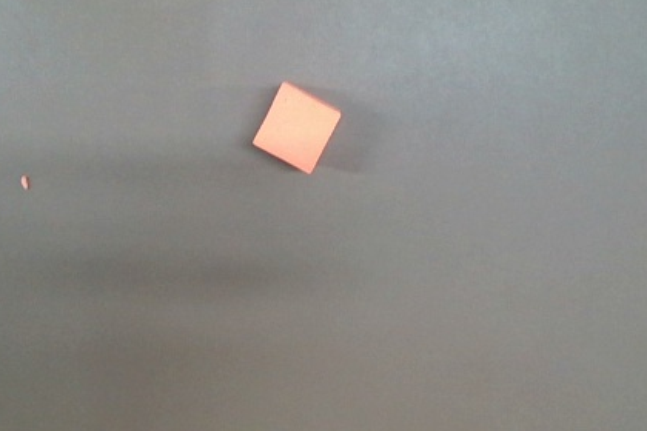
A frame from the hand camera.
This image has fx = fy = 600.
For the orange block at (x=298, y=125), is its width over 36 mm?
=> yes
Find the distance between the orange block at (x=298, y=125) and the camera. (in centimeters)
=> 52.9 cm.
